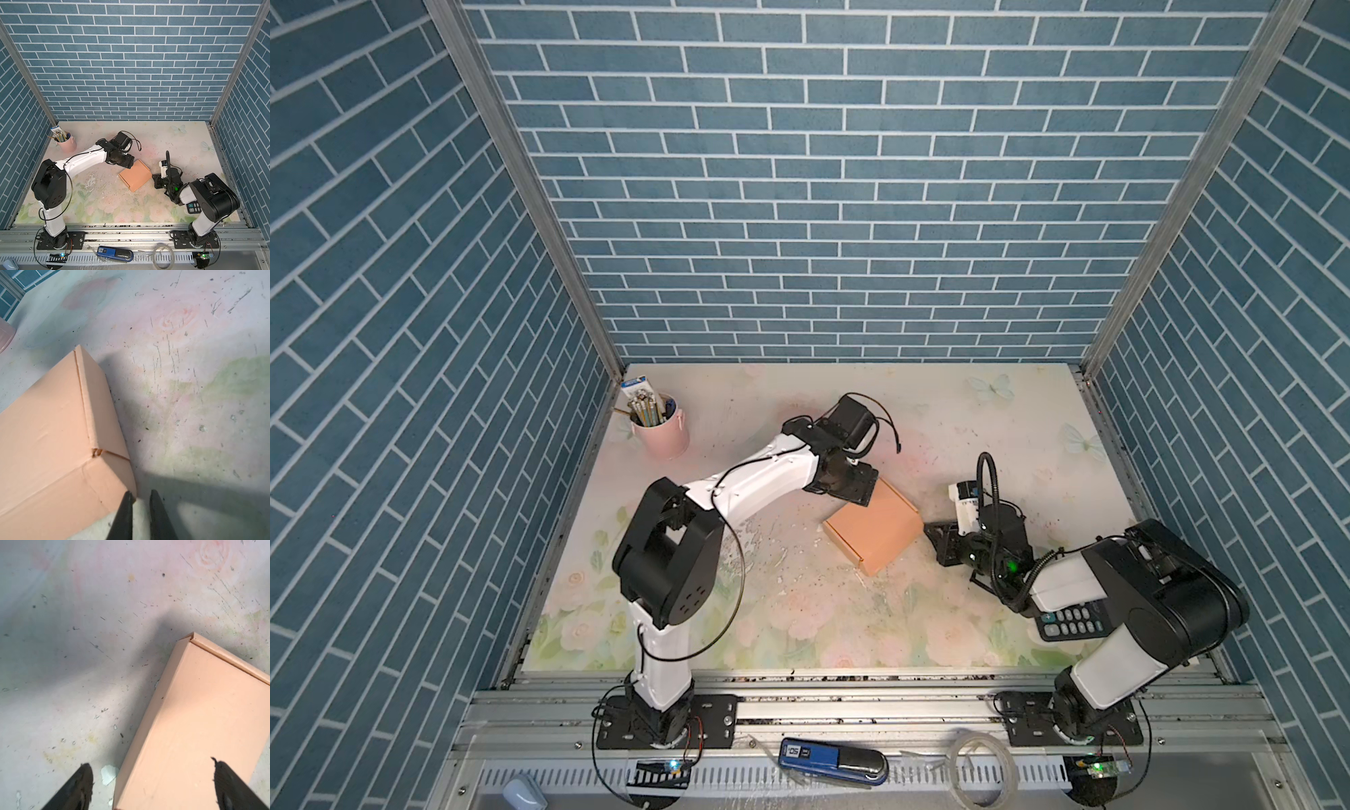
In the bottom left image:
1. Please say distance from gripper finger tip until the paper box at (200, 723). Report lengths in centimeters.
About 5.9 cm.
